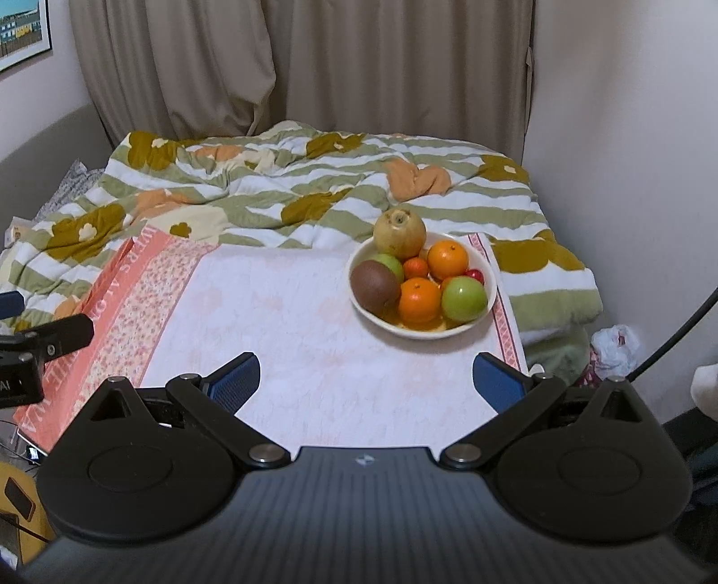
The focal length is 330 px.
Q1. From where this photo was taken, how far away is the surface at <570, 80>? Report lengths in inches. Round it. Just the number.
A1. 32

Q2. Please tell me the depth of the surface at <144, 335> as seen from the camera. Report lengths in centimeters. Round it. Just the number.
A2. 40

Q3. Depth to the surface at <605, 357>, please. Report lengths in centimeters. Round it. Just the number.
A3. 65

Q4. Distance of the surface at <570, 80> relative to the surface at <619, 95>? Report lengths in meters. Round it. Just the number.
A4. 0.29

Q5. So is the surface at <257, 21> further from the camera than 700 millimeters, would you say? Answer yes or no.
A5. yes

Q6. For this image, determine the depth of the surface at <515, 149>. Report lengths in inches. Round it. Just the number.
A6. 52

